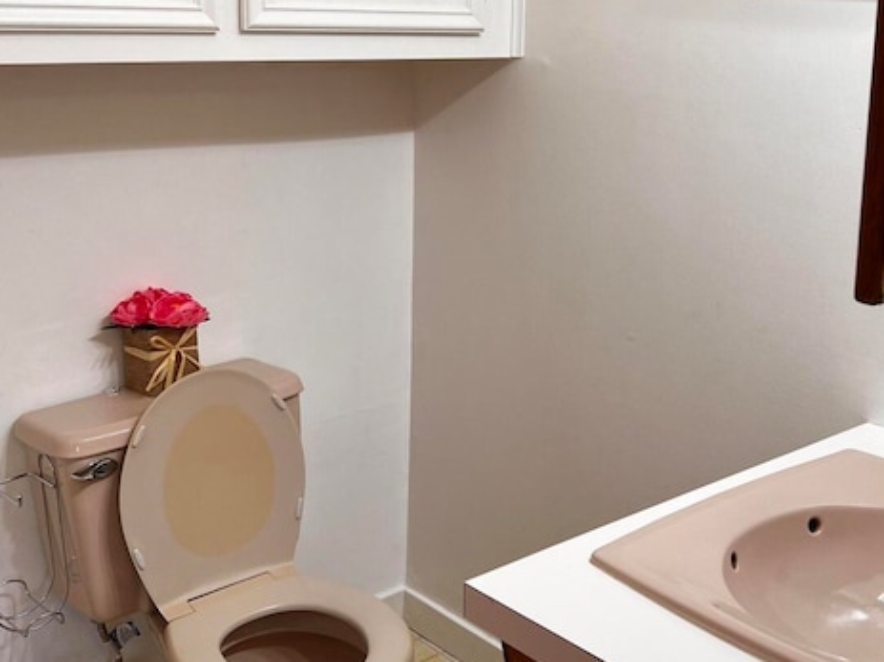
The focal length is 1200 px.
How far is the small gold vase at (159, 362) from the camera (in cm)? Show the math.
Endpoints: (120, 364), (200, 364)
True size ≈ 13.9 cm
Size in pixels = 200 − 120 = 80 px
Depth = focal length × true size / size in pixels = 1200 × 13.9 / 80 = 208.5 cm
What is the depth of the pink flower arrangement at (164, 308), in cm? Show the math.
Endpoints: (108, 314), (209, 314)
True size ≈ 17.6 cm
Size in pixels = 209 − 108 = 101 px
Depth = focal length × true size / size in pixels = 1200 × 17.6 / 101 = 209.1 cm
